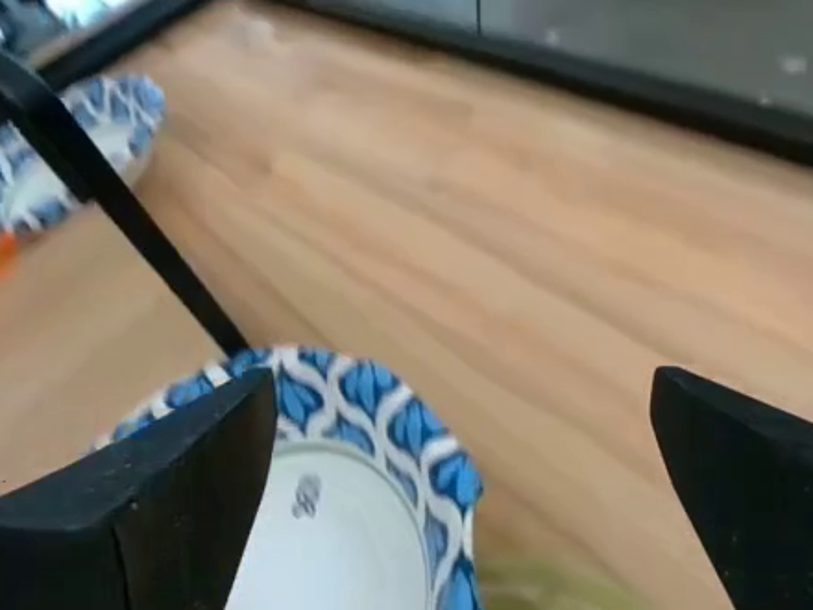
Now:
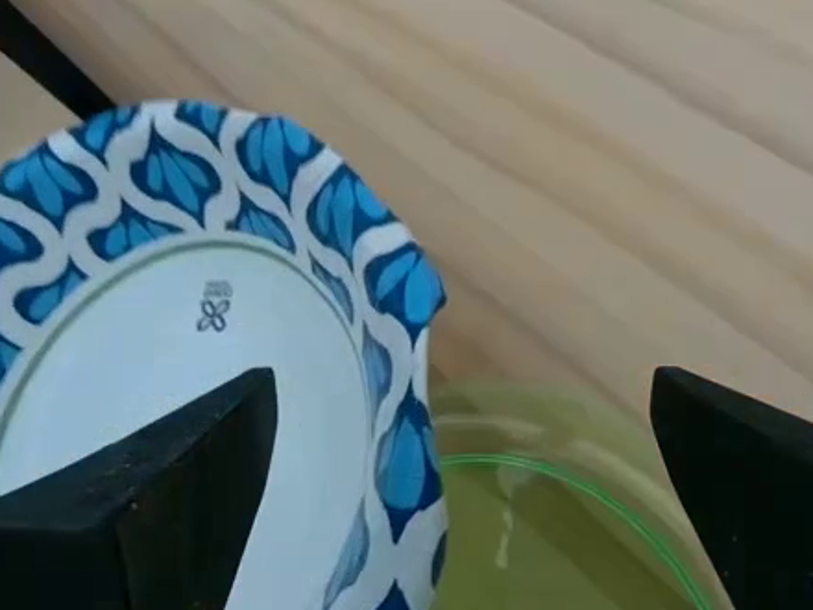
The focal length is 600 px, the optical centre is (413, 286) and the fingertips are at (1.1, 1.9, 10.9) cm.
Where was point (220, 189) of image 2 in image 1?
[322, 408]
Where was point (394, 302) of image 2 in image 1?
[449, 489]
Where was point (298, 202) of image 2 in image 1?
[381, 420]
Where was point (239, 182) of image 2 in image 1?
[338, 404]
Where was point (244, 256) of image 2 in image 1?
[333, 457]
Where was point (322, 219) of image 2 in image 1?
[399, 432]
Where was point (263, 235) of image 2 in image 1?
[349, 442]
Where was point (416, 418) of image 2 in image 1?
[465, 569]
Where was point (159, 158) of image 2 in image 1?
[282, 385]
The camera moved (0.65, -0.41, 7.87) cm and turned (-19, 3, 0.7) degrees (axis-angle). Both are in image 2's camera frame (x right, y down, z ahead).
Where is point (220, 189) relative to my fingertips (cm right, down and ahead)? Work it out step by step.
Match in image 1: (322, 408)
Lens distortion: small
With the camera's turn undone = (322, 408) rotated by (19, -3, -0.7) degrees = (291, 208)
Shift in x = 291 - 220 = 71 px
Pixels from centre = 291 - 413 = -122 px
Depth = (focal length * move right - pixels from centre * move ahead) / shift = (600 * 0.65 - (-122) * 7.87) / 71 = (390 - (-960.14)) / 71 = 1350.14 / 71 = 19.0 cm
Right of the camera = (x - centre x) * depth / focal length = (220 - 413) * 19.0 / 600 = -6.1 cm
Down from the camera = (y - centre y) * depth / focal length = (189 - 286) * 19.0 / 600 = -3.1 cm
From the fingertips = (right, down, depth) - fingertips = (-6.1, -3.1, 19.0) - (1.1, 1.9, 10.9) = (-7.2, -5.0, 8.1) cm
Would the fingertips close on that exact spot? no
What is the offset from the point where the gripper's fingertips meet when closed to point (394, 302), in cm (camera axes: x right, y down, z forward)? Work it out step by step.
Match in image 1: (449, 489)
Lens distortion: small, but the shift is too small to rely on once the turn is undone
Depth by eye: about 13.4 cm
Right of the camera = (x - centre x) * depth / focal length = (394 - 413) * 13.4 / 600 = -0.4 cm
Down from the camera = (y - centre y) * depth / focal length = (302 - 286) * 13.4 / 600 = 0.4 cm
From the fingertips = (right, down, depth) - fingertips = (-0.4, 0.4, 13.4) - (1.1, 1.9, 10.9) = (-1.5, -1.5, 2.5) cm
Would the fingertips close on that exact spot? no
